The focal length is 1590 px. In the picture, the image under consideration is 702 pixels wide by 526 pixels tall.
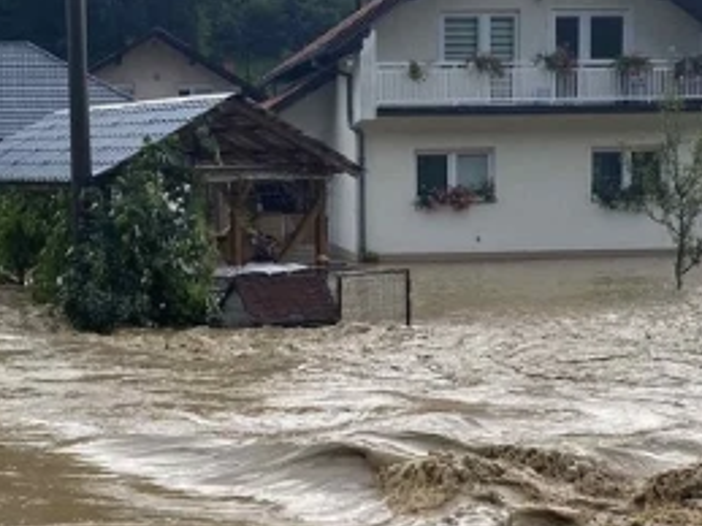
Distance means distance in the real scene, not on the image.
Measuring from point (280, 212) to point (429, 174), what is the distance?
6405 millimetres

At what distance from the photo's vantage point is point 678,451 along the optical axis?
1082cm

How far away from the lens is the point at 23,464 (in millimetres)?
10491

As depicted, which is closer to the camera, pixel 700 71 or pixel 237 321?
pixel 237 321

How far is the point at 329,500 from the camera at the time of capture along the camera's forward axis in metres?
9.56

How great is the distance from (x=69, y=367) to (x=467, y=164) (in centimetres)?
1851

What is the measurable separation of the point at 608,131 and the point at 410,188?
4.49 m

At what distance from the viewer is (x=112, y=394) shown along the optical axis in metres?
13.6

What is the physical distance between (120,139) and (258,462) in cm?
1072

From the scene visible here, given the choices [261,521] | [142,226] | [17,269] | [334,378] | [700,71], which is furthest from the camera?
[700,71]

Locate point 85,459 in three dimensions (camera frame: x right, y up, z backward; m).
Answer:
(-1.80, -1.33, -10.72)

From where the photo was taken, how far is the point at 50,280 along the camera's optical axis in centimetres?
2035

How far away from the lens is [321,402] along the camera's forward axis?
512 inches

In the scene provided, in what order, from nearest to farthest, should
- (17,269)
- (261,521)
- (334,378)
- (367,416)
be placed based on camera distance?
(261,521) < (367,416) < (334,378) < (17,269)

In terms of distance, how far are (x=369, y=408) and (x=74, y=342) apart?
18.7 ft

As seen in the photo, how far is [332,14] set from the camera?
227ft

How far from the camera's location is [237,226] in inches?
859

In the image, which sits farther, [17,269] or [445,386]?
[17,269]

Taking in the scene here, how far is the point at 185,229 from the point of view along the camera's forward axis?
19007 millimetres

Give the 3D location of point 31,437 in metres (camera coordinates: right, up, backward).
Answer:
(-2.33, -1.27, -11.53)

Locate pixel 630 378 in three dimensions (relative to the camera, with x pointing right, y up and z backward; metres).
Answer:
(2.51, -1.04, -14.37)

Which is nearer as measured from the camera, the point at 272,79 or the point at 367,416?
the point at 367,416

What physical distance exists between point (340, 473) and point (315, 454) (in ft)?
1.31
